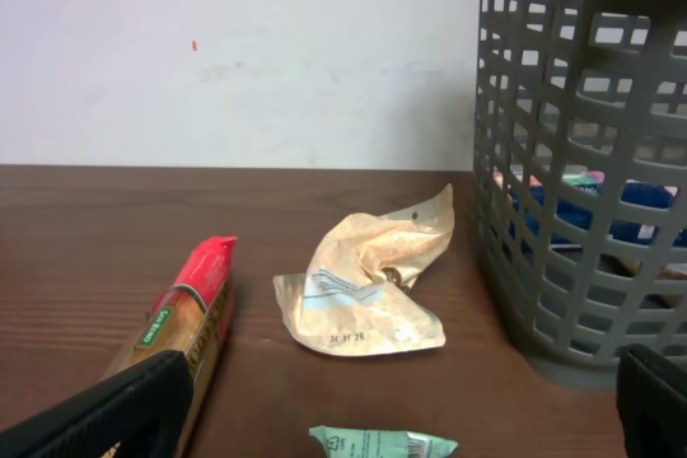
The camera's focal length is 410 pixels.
find the forward offset of the beige packet at pixel column 353, row 317 from the fingertips along the gripper's pointing direction Answer: Still 17.1 centimeters.
my fingertips and the light green wipes packet at pixel column 330, row 437: how far apart? Answer: The gap is 15.4 centimeters.
How far should you strafe to line up with the beige packet at pixel column 353, row 317? Answer: About 2.3 centimeters left, I think.
